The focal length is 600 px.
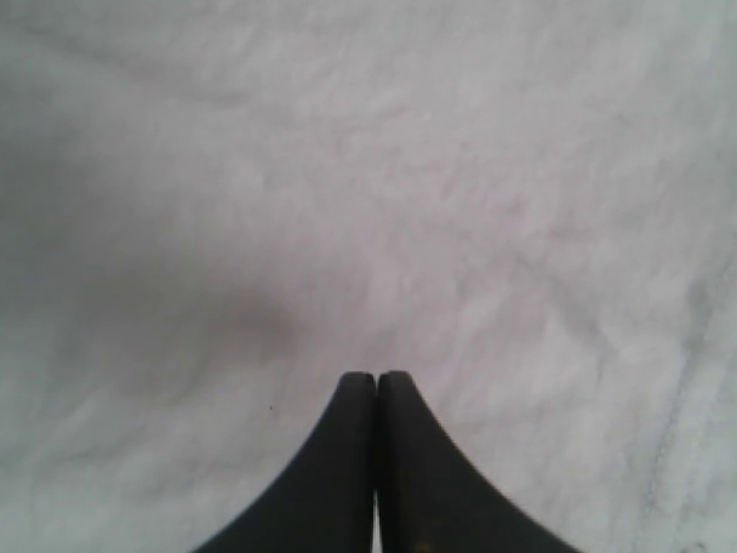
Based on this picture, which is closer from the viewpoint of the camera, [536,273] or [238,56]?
[536,273]

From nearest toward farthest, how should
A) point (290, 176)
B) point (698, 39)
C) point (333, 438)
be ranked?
1. point (333, 438)
2. point (698, 39)
3. point (290, 176)

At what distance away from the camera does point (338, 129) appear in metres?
0.163

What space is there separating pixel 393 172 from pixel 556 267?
0.158ft

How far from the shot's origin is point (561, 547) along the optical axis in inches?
2.56

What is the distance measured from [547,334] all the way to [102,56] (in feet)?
0.518

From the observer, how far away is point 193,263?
6.83 inches

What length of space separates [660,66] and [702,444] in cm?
8.7

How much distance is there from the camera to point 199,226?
0.174 meters

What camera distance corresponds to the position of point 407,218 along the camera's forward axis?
156 millimetres

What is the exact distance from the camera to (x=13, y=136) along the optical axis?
19.6 centimetres

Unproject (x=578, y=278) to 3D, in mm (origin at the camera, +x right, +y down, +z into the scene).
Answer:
(50, 0, 143)

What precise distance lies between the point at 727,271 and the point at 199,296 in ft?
0.440

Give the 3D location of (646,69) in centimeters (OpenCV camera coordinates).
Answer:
(6.6, -4.9, 14.1)

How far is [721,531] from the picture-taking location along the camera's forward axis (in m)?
0.131

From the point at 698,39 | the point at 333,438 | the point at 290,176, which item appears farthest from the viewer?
the point at 290,176

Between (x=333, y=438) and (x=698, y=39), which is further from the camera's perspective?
(x=698, y=39)

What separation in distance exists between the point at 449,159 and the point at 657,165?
49mm

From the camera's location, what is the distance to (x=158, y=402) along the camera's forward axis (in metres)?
0.174

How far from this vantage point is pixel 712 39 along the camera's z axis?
137 millimetres

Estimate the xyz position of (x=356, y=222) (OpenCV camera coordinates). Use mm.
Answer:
(-3, -15, 160)

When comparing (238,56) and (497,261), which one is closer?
(497,261)

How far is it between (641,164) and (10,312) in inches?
7.41
